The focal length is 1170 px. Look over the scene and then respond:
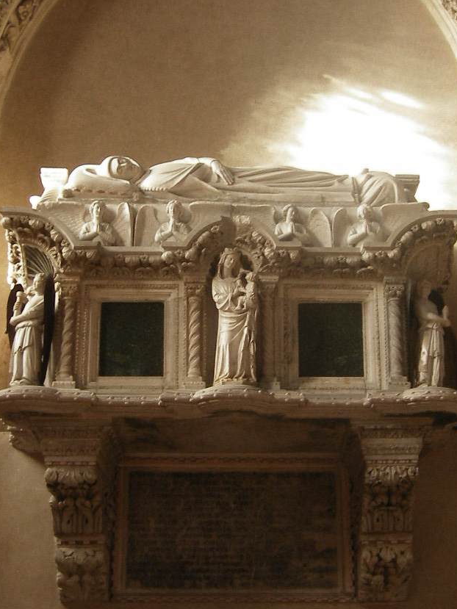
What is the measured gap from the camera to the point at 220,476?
7.45 m

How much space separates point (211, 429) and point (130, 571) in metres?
1.08

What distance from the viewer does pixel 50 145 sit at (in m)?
8.32

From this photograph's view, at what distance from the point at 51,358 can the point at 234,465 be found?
4.54ft

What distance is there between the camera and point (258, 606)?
728 cm

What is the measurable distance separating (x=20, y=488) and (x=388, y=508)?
91.8 inches

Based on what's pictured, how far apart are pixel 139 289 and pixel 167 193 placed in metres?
0.73

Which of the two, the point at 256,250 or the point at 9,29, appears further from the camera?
the point at 9,29

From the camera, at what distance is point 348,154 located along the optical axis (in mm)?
8271

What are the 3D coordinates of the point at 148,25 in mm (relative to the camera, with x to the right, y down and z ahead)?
(-595, -2084, 8695)

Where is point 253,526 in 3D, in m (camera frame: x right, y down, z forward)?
(0.16, 1.39, 7.38)

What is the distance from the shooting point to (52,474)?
690 cm

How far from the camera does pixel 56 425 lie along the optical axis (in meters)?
6.85

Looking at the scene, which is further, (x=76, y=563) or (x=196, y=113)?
(x=196, y=113)

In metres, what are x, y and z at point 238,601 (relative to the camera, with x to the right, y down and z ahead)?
(0.06, 1.83, 7.27)

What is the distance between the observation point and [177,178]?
24.4 ft

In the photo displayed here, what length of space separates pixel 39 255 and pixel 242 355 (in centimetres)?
142

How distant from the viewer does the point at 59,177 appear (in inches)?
295

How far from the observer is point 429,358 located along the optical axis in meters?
6.84

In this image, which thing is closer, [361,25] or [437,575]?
[437,575]

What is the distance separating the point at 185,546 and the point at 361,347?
1688mm
